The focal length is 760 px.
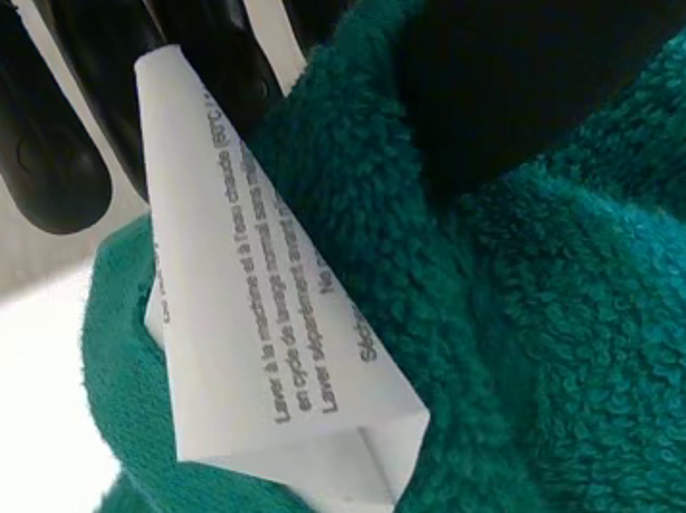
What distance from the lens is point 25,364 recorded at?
1.820ft

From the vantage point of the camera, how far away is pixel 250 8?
0.675 m

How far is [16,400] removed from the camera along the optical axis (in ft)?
1.672

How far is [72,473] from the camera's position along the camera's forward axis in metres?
0.421

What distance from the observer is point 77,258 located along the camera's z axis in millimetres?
690

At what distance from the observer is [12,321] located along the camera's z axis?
0.631m

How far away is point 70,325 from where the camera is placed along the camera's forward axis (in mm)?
586

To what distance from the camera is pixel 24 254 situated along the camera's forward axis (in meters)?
0.671
